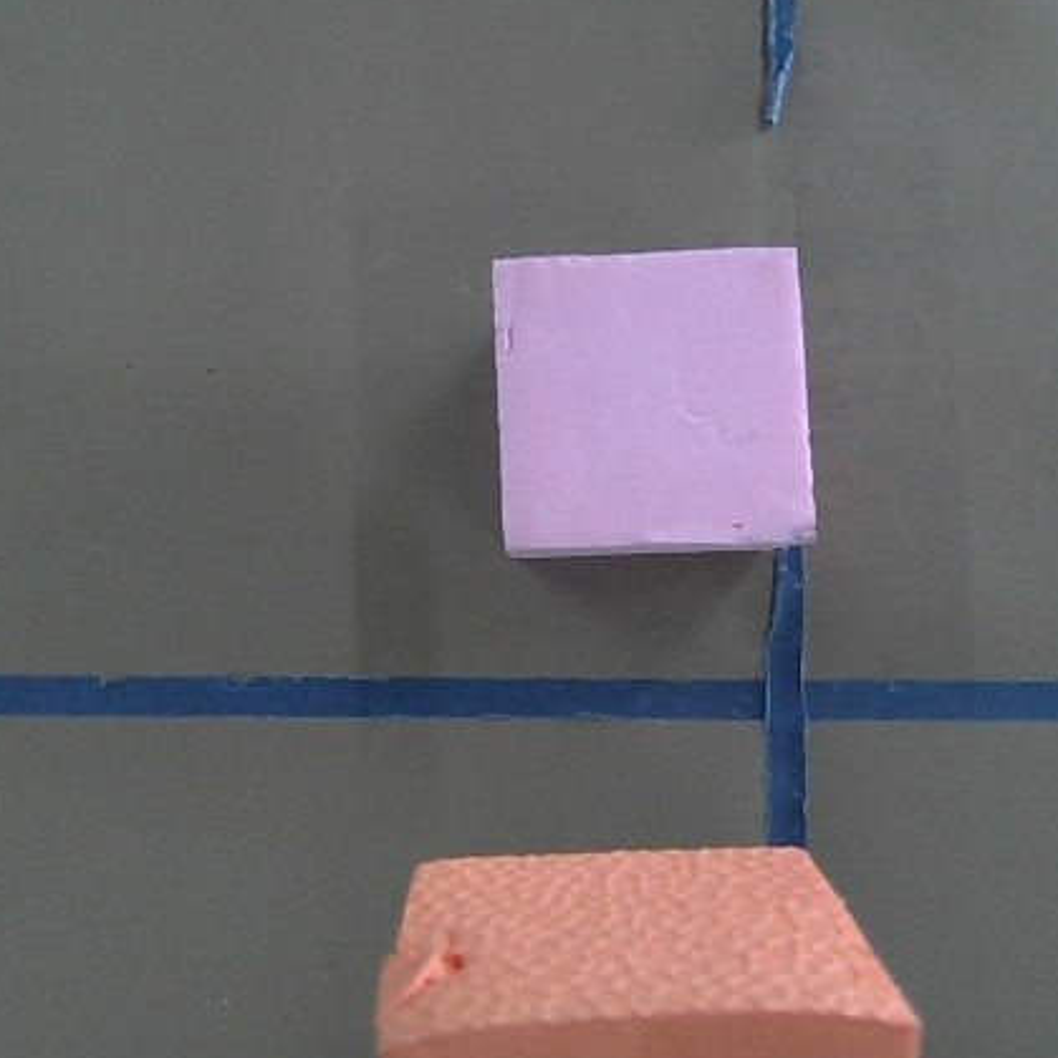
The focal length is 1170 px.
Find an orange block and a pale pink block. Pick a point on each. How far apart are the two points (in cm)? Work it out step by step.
Orange block: at (650, 965), depth ≈ 11.7 cm
Pale pink block: at (655, 397), depth ≈ 23.5 cm
Offset across the image ≈ 6.5 cm
Depth offset = 23.5 − 11.7 = 11.8 cm
Distance = √(offset across the image² + depth offset²) = √(6.5² + 11.8²) = 13.5 cm
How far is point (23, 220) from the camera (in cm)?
29.7
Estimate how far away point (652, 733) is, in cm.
28.5
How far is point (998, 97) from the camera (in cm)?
30.2
